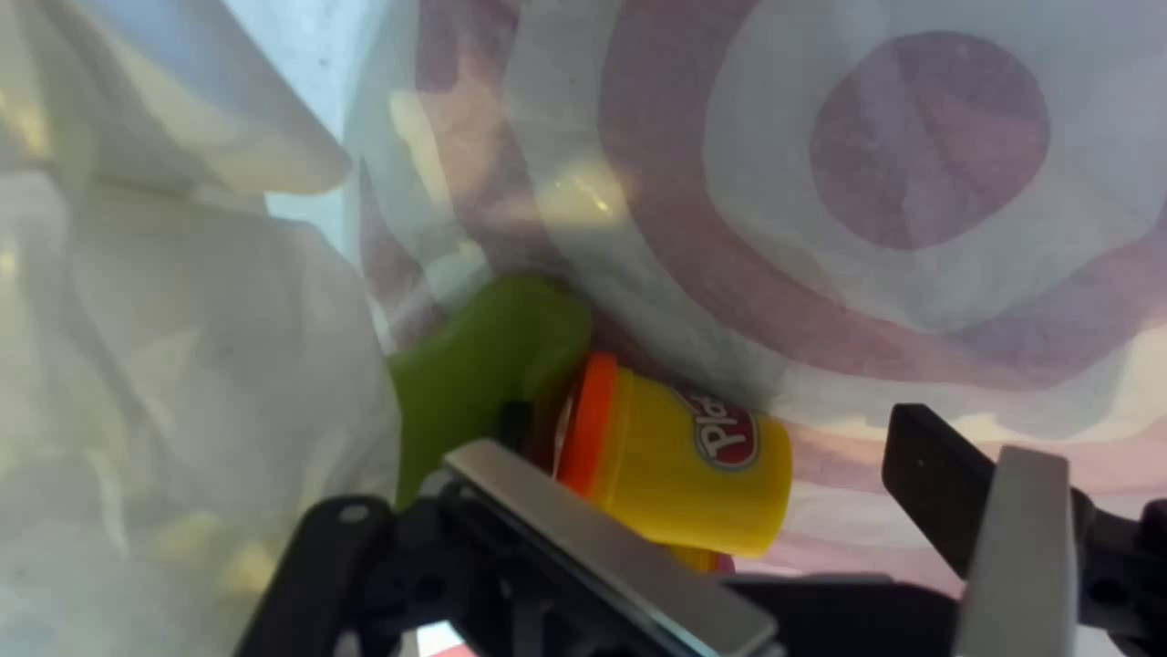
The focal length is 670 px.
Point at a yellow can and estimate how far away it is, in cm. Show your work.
Location: (675, 459)
Edge pixels: (568, 423), (785, 508)
Span in pixels = sqrt((785 - 568)^2 + (508 - 423)^2) = 233 px
Actual span: about 5.9 cm
Distance from the camera = focal length * actual span / span in pixels = 670 * 5.9 / 233 = 17.0 cm
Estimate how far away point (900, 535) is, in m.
0.21
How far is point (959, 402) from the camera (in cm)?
17.2
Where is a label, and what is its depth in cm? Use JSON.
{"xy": [723, 421], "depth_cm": 17.6}
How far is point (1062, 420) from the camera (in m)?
0.17
